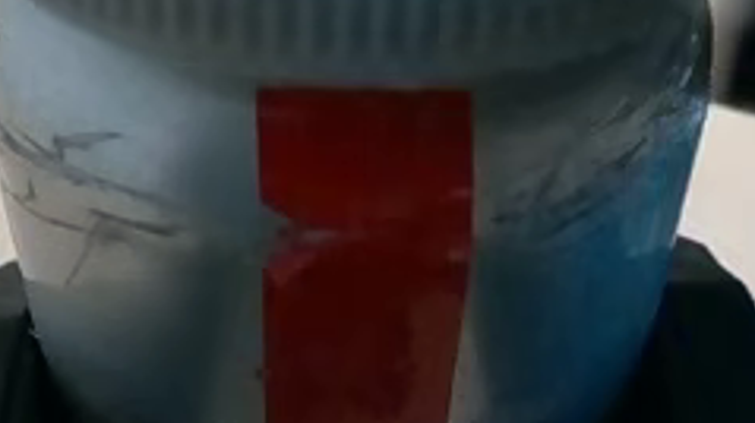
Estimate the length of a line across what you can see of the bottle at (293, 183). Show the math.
True size: about 4.6 cm
Endpoints: (1, 183), (683, 183)
Size in the image = 683 - 1 = 682 px
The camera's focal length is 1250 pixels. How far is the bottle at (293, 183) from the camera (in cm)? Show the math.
Depth = focal length * true size / size in the image = 1250 * 4.6 / 682 = 8.4 cm
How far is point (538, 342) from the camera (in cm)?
8.3
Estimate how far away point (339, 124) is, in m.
0.069
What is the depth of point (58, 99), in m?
0.076
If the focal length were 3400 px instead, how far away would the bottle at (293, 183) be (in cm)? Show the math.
Depth = focal length * true size / size in the image = 3400 * 4.6 / 682 = 22.9 cm
